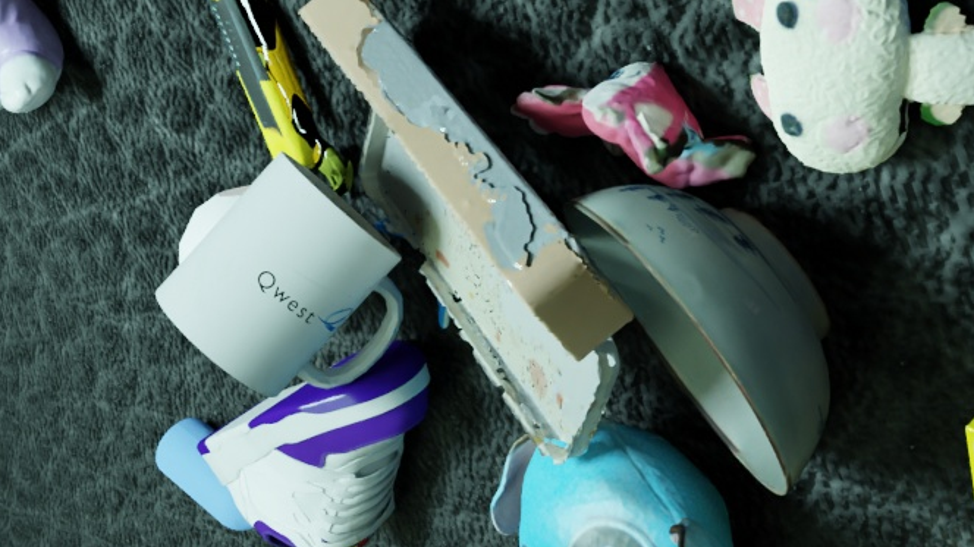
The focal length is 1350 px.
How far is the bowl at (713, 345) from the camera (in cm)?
54.8
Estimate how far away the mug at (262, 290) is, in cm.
70.5
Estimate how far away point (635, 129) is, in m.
0.54
